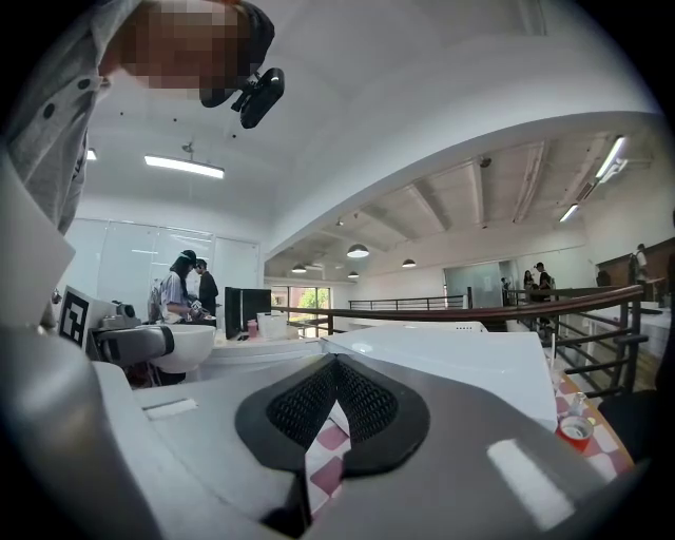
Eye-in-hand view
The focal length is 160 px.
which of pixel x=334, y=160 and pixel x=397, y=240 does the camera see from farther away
pixel x=397, y=240

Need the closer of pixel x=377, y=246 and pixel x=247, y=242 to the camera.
pixel x=247, y=242

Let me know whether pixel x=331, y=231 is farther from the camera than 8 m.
no

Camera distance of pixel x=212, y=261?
2.70 m

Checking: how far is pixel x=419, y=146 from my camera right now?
1.01 m

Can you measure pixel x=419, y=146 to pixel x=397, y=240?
5.73 m

